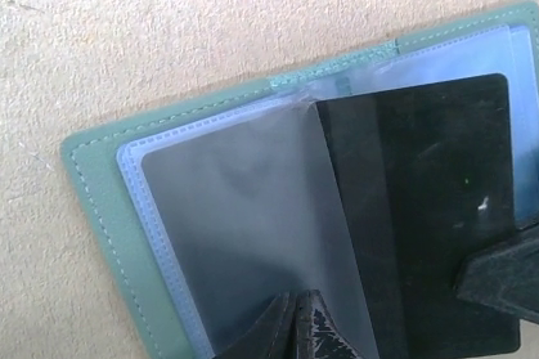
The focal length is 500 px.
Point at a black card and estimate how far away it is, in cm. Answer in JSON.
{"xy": [420, 155], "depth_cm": 14.2}
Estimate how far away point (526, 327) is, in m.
0.201
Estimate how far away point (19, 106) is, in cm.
12.5
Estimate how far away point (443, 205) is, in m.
0.145
